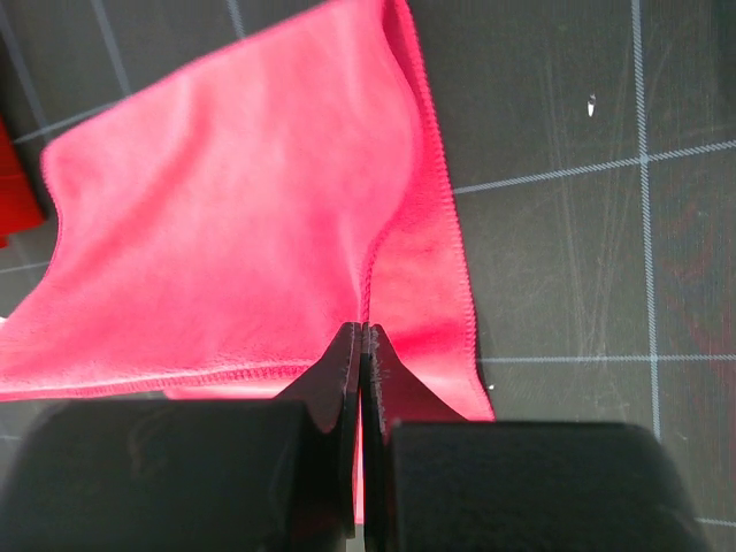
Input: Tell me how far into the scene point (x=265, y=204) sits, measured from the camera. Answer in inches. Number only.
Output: 12
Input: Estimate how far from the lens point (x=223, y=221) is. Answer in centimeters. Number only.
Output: 31
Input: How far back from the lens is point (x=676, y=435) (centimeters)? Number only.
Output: 26
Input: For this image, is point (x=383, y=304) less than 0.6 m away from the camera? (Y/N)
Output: Y
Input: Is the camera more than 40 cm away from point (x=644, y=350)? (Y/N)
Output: N
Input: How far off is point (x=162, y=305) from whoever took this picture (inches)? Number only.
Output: 12
